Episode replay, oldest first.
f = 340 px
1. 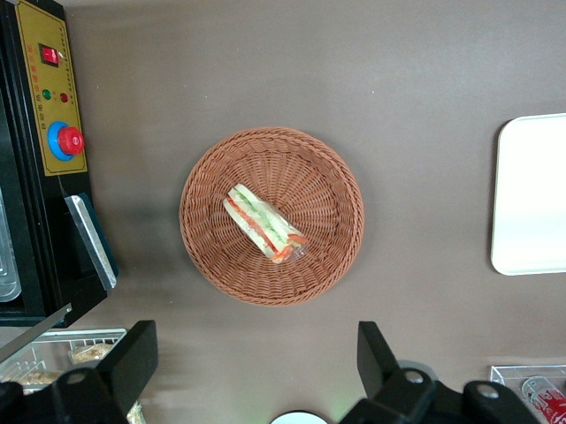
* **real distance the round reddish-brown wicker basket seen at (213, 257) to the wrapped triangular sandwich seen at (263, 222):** 13.9 cm
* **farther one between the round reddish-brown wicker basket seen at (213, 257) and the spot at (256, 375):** the spot at (256, 375)
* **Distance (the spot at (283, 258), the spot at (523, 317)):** 47.1 cm
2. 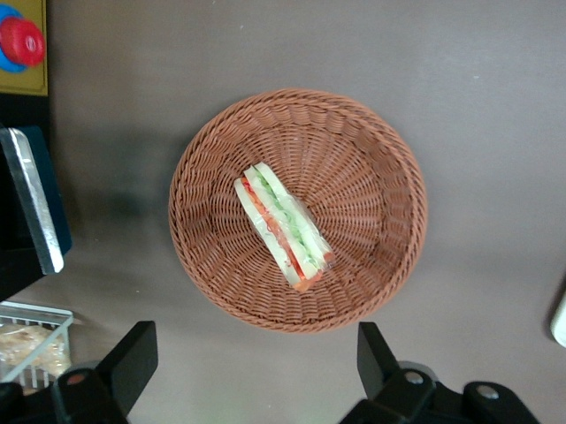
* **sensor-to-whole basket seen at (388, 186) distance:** 40.2 cm
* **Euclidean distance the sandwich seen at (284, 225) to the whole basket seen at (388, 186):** 13.8 cm
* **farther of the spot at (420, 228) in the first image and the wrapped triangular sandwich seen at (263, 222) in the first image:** the spot at (420, 228) in the first image
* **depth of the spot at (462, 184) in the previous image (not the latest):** 56.5 cm
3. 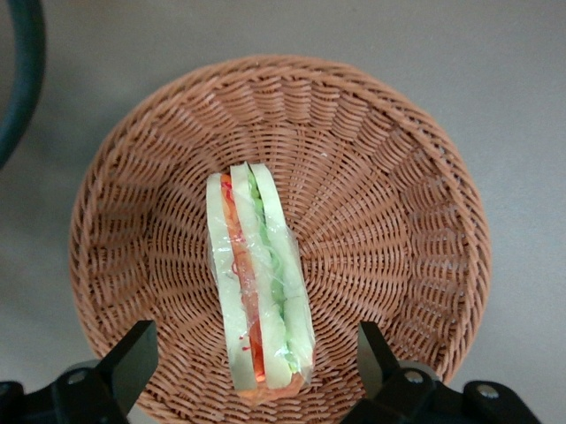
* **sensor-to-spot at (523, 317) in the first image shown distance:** 61.8 cm
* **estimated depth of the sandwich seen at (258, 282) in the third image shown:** 19.7 cm
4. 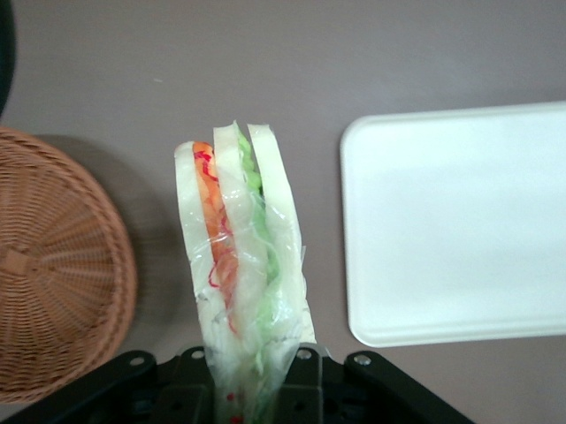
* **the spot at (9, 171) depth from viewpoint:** 36.7 cm
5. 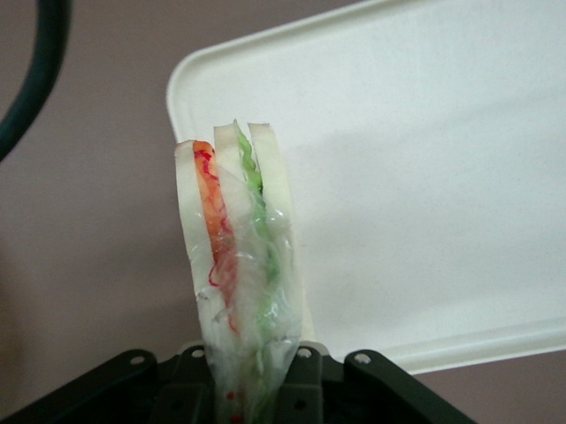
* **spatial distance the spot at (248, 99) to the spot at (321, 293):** 15.6 cm
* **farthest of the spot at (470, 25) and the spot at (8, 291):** the spot at (8, 291)
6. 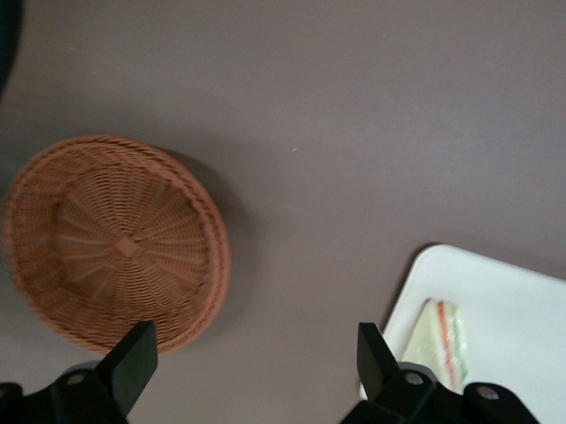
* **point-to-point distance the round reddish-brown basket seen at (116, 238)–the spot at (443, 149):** 43.7 cm
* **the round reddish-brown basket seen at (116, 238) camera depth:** 45.8 cm
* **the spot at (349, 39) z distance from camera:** 39.7 cm
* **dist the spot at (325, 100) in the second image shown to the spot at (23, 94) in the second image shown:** 31.5 cm
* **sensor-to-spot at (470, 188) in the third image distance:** 22.1 cm
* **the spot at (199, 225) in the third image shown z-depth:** 27.5 cm
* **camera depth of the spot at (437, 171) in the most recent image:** 42.6 cm
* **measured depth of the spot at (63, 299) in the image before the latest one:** 29.0 cm
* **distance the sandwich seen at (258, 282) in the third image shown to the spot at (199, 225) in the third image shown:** 10.0 cm
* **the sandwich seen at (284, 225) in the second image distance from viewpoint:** 35.4 cm
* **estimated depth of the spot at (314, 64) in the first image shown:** 53.4 cm
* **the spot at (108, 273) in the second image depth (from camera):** 48.9 cm
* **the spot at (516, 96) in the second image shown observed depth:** 38.3 cm
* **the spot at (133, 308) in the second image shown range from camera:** 50.7 cm
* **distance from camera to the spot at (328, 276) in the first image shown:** 56.3 cm
